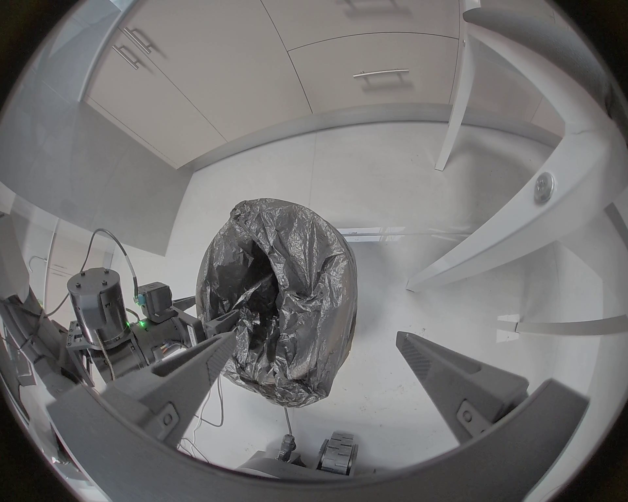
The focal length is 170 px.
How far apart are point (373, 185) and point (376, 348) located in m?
0.431

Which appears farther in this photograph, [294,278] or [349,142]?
[349,142]

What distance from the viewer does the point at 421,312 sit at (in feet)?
1.098

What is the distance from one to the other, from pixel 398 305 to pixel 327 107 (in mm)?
620

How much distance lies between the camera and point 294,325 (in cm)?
19.0

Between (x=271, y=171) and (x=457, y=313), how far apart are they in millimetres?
733

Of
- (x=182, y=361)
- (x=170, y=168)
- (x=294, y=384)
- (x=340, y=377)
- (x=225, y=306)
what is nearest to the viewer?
(x=182, y=361)

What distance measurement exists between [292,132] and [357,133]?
26.5 centimetres

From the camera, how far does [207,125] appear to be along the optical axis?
1.612ft

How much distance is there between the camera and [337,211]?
1.549ft

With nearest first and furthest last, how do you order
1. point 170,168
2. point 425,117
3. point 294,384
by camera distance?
point 294,384 < point 425,117 < point 170,168

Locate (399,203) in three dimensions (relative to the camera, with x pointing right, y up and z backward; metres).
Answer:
(0.234, 0.132, -0.421)

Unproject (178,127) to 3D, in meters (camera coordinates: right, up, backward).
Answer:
(-0.551, 0.504, -0.471)

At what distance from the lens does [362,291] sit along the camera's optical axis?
39.2 centimetres

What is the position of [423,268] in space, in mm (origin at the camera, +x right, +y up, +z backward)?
(262, -41, -360)

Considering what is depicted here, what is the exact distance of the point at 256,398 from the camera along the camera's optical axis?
1.243 feet

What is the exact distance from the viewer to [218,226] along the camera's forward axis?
612mm

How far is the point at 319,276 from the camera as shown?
0.630 feet

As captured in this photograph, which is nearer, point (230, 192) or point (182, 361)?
point (182, 361)

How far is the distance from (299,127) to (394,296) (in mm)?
683

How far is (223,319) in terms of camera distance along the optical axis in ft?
0.676

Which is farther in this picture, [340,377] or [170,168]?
[170,168]

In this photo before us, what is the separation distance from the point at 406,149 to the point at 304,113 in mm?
364
